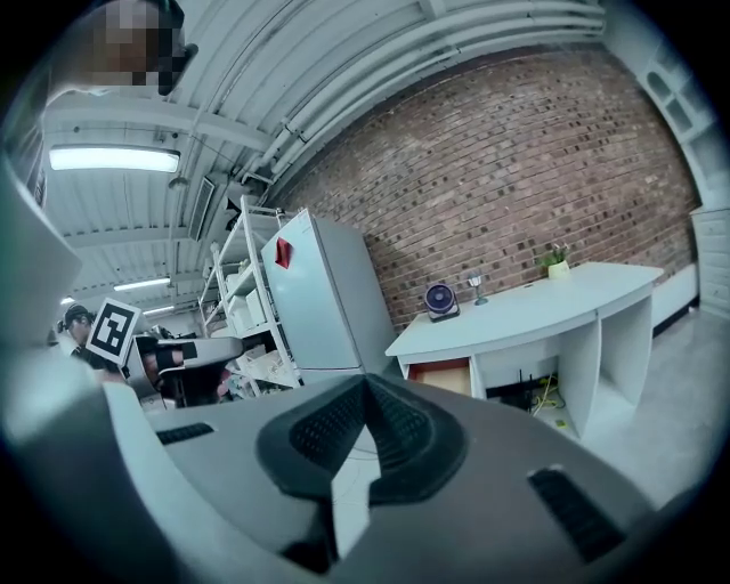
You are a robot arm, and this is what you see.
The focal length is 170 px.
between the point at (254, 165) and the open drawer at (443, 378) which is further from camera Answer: The point at (254, 165)
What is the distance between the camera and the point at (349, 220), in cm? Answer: About 138.1 centimetres
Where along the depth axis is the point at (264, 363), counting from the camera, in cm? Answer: About 122.9 centimetres
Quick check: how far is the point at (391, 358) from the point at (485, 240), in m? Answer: About 0.966 metres
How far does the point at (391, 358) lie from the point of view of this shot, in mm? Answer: About 1091 millimetres
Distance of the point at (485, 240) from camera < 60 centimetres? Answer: Nope
